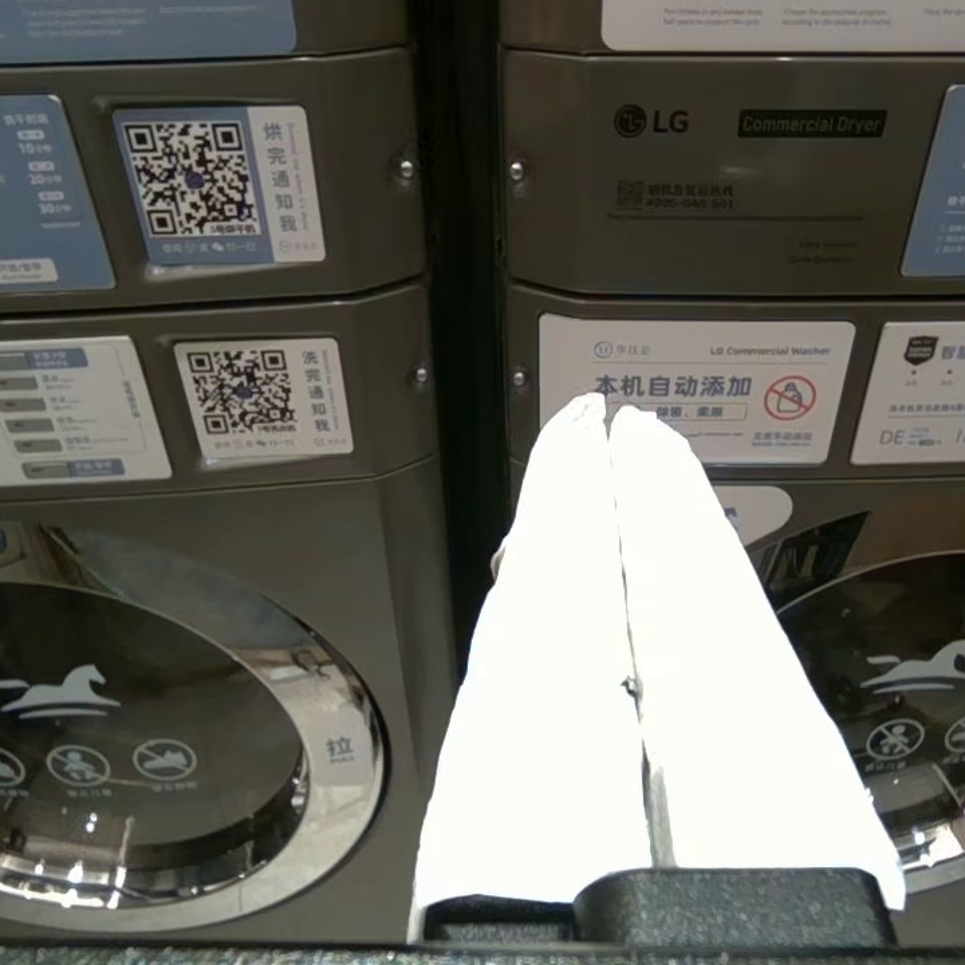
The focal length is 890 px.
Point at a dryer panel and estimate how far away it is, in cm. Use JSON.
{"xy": [811, 123], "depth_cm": 46.2}
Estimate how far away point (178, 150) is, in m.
0.47
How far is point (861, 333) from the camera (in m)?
0.54
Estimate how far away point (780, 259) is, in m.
0.51
